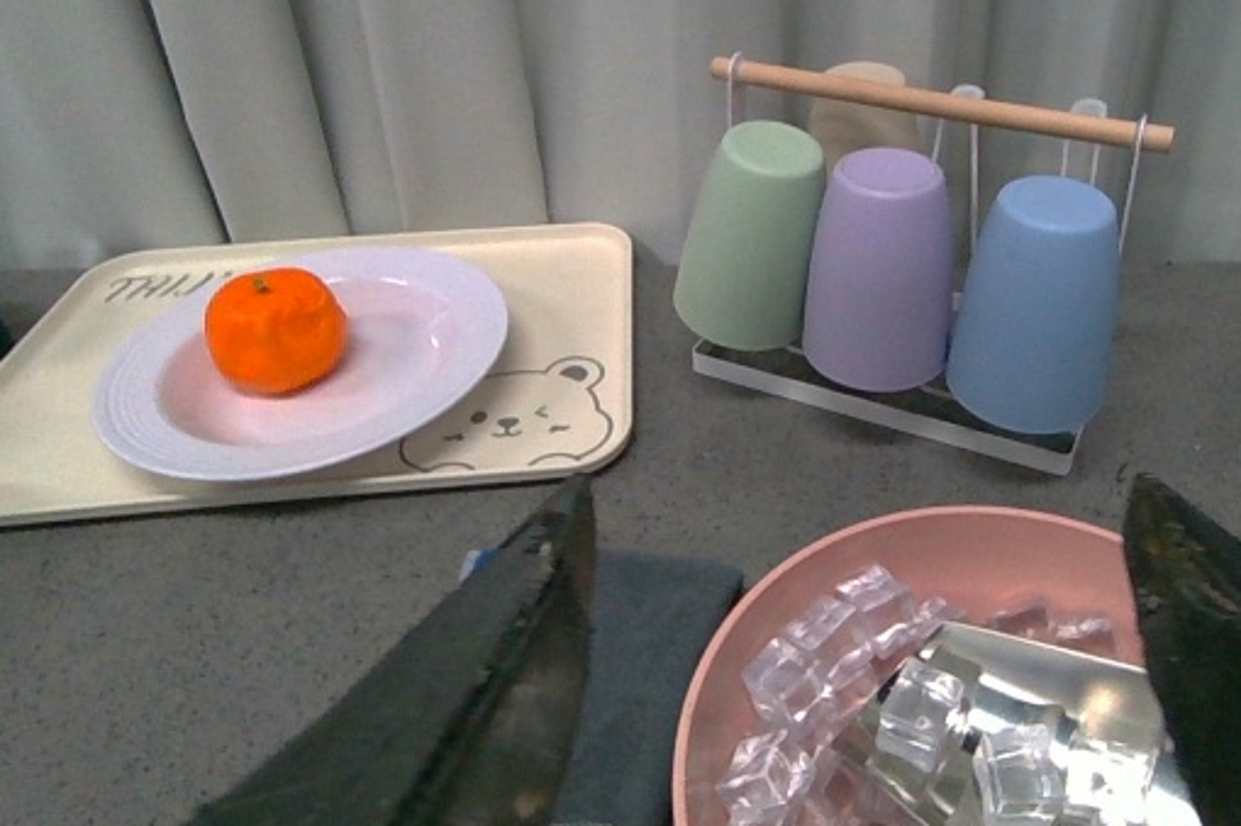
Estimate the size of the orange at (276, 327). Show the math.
True size ≈ 7.2 cm
Opposite edges: (276, 269), (276, 393)
Size in the image = 393 - 269 = 124 px
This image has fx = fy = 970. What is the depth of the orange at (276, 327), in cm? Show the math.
Distance = focal length * true size / size in the image = 970 * 7.2 / 124 = 56.3 cm
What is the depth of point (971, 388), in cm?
47.2
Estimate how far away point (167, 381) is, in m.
0.541
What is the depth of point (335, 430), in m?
0.539
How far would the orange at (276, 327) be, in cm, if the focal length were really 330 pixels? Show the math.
Distance = focal length * true size / size in the image = 330 * 7.2 / 124 = 19.2 cm
